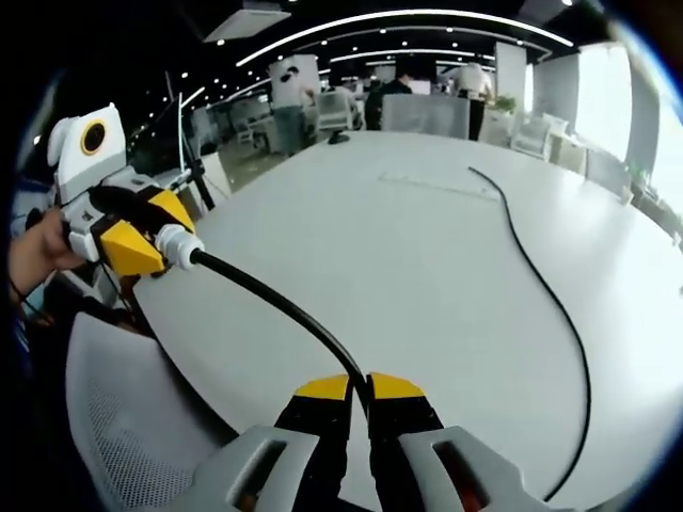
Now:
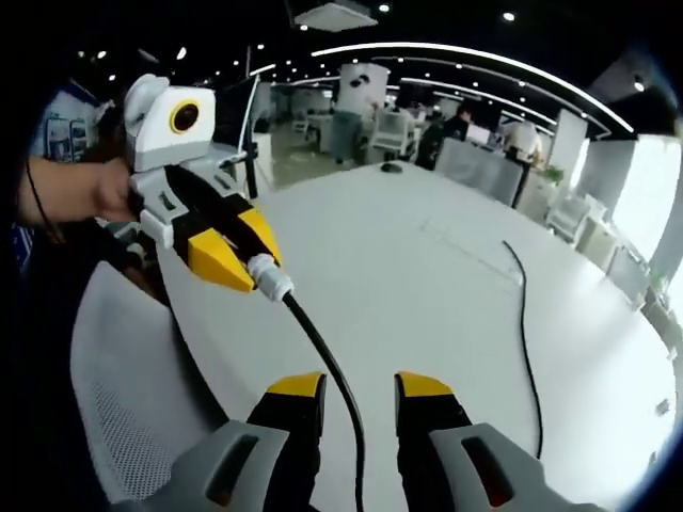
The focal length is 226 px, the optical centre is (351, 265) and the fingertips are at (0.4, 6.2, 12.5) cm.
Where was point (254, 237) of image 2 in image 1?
[162, 213]
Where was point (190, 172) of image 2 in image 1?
[110, 186]
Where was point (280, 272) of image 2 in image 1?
[186, 235]
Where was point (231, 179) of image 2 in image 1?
[146, 179]
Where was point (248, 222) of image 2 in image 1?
[156, 203]
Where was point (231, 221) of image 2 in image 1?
[141, 208]
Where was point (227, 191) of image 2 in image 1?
[141, 186]
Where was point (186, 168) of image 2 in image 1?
[106, 184]
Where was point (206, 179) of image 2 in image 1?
[124, 186]
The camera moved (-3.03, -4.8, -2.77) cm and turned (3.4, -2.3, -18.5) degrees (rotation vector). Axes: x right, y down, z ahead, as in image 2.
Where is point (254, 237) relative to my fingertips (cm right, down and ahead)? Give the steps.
Match in image 1: (162, 213)
Lens distortion: too large to triangulate
Depth by eye ~ 14.2 cm
Right of the camera ~ -6.6 cm
Down from the camera ~ -1.9 cm
From the fingertips = (right, down, depth) - fingertips = (-6.6, -1.9, 14.2) - (0.4, 6.2, 12.5) = (-7.0, -8.1, 1.7) cm
Would the fingertips close on that exact spot? no
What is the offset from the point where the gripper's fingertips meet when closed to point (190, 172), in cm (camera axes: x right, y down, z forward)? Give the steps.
Match in image 1: (110, 186)
Lens distortion: too large to triangulate
Depth by eye ~ 13.8 cm
Right of the camera ~ -13.2 cm
Down from the camera ~ -7.6 cm
From the fingertips = (right, down, depth) - fingertips = (-13.2, -7.6, 13.8) - (0.4, 6.2, 12.5) = (-13.6, -13.8, 1.3) cm
Would the fingertips close on that exact spot? no
